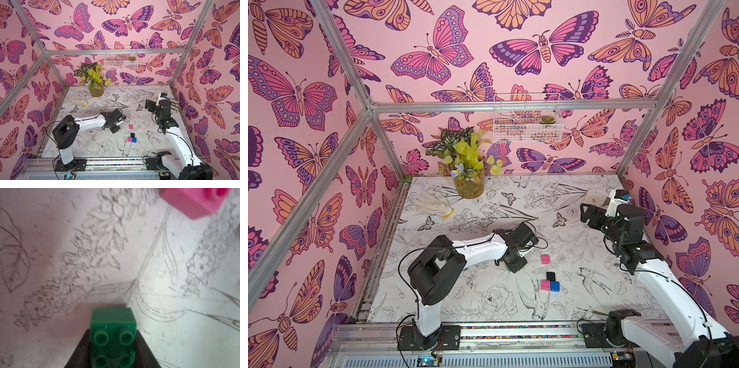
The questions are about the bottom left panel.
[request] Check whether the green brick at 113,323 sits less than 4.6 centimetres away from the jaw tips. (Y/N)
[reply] Y
